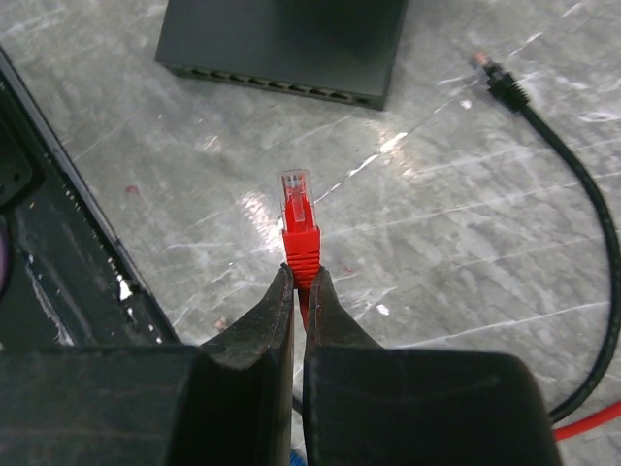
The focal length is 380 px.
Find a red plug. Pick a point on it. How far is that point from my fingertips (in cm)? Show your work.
Where the fingertips would meet: at (304, 278), depth ≈ 14.9 cm
Red plug: at (301, 232), depth ≈ 13.7 cm
Forward = object depth - fingertip depth = 13.7 - 14.9 = -1.2 cm
Right of the fingertips ≈ -0.1 cm
Down from the fingertips ≈ -1.8 cm
Straight-line distance = √(forward² + right² + down²) = √((-1.2)² + (-0.1)² + (-1.8)²) = 2.2 cm
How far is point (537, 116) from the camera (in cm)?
22.6
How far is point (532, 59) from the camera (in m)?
0.236
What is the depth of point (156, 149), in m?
0.286
